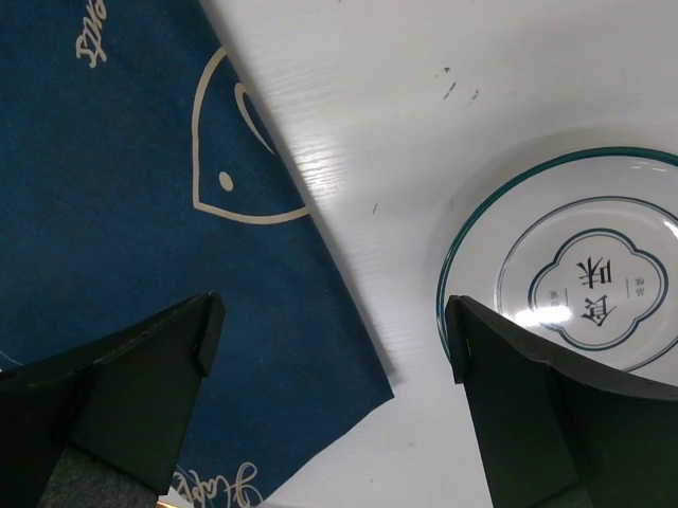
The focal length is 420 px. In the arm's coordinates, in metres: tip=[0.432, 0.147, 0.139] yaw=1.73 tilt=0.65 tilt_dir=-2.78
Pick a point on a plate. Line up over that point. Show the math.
Plate: pixel (568, 251)
Spot straight below the gripper: (369, 236)
Offset right in the picture ≈ 0.122 m
Offset up in the picture ≈ -0.006 m
Picture right, in the arm's axes = (cos(yaw), sin(yaw)) = (cos(1.73), sin(1.73)) = (-0.159, 0.987)
Picture up, in the arm's axes = (-sin(yaw), cos(yaw)) = (-0.987, -0.159)
Move = offset right × picture right + offset up × picture up = 0.122 × (-0.159, 0.987) + (-0.006) × (-0.987, -0.159) = (-0.013, 0.121) m
New position = tip + move = (0.432, 0.147) + (-0.013, 0.121) = (0.419, 0.268) m
Length of the move = √((-0.013)² + 0.121²) = 0.122 m
Already lined up (within 0.02 m)? 0.122 ≥ 0.02, so no
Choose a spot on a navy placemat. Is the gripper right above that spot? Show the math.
Navy placemat: pixel (149, 196)
Spot straight below the gripper: (369, 236)
Offset right in the picture ≈ -0.146 m
Offset up in the picture ≈ 0.024 m
Picture right, in the arm's axes = (cos(yaw), sin(yaw)) = (cos(1.73), sin(1.73)) = (-0.159, 0.987)
Picture up, in the arm's axes = (-sin(yaw), cos(yaw)) = (-0.987, -0.159)
Move = offset right × picture right + offset up × picture up = -0.146 × (-0.159, 0.987) + 0.024 × (-0.987, -0.159) = (0.000, -0.148) m
New position = tip + move = (0.432, 0.147) + (0.000, -0.148) = (0.432, -0.001) m
Length of the move = √(0.000² + (-0.148)²) = 0.148 m
Lined up (within 0.02 m)? 0.148 ≥ 0.02, so no
